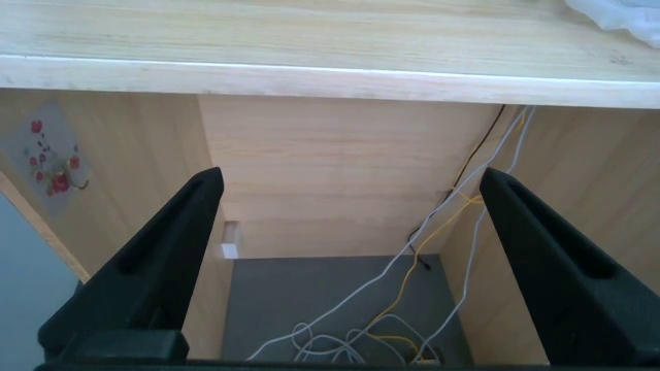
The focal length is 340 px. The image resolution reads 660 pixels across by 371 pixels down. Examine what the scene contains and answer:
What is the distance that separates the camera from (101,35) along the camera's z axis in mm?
206

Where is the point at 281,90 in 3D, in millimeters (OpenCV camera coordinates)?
(-29, -65, 205)

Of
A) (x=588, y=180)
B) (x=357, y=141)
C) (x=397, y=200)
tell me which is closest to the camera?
(x=588, y=180)

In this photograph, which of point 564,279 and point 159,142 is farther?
point 159,142

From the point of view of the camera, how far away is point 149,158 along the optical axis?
467mm

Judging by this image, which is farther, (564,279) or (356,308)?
(356,308)

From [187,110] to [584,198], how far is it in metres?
0.733

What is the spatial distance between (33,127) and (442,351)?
3.452 ft

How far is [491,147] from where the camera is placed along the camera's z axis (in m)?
0.837

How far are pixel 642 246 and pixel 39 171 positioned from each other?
78.4 centimetres

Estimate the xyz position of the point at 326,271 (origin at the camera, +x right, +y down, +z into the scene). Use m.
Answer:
(-0.010, 0.236, 1.097)

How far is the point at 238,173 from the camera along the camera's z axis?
81.2cm

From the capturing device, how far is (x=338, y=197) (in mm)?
919

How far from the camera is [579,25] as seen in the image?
26.7cm

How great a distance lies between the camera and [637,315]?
0.245 ft

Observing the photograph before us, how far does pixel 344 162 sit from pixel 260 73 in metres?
0.633

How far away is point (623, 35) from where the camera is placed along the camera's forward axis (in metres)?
0.260
